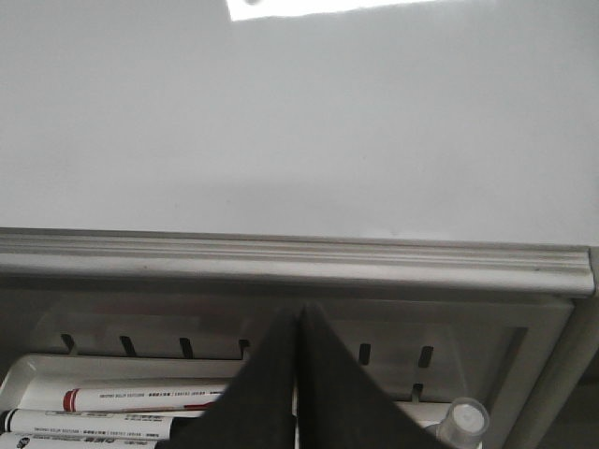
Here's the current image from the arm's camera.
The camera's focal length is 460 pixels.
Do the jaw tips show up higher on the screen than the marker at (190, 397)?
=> yes
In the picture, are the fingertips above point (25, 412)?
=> yes
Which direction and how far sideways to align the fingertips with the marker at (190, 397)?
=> left: 73 millimeters
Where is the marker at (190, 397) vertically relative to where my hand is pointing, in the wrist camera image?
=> down: 149 millimeters
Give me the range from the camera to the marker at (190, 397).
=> approx. 305 millimeters
